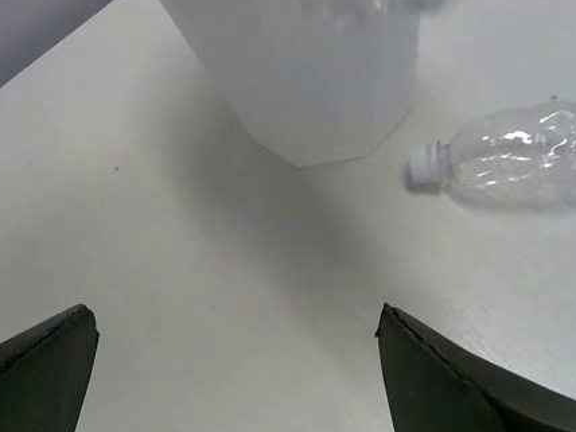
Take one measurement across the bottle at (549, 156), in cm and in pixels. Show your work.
Physical size ≈ 7.9 cm
Endpoints: (548, 103), (551, 208)
Size in pixels = √((551 − 548)² + (208 − 103)²) = 105 px
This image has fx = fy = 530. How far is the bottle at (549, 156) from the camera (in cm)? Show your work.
Distance = focal length × physical size / size in pixels = 530 × 7.9 / 105 = 39.9 cm
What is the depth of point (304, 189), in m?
0.466
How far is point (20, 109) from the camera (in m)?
0.640
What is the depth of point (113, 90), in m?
0.601
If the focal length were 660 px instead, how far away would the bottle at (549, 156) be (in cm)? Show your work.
Distance = focal length × physical size / size in pixels = 660 × 7.9 / 105 = 49.7 cm
